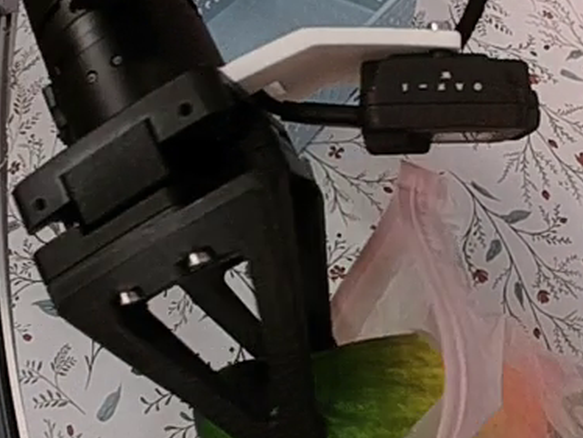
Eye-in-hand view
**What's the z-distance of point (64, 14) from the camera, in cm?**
~14.9cm

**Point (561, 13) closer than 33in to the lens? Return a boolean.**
true

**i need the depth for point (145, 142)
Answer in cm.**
~12.1cm

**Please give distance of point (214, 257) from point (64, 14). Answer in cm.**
~9.5cm

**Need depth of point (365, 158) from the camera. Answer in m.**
~0.449m

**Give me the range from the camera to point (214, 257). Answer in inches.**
~4.8in

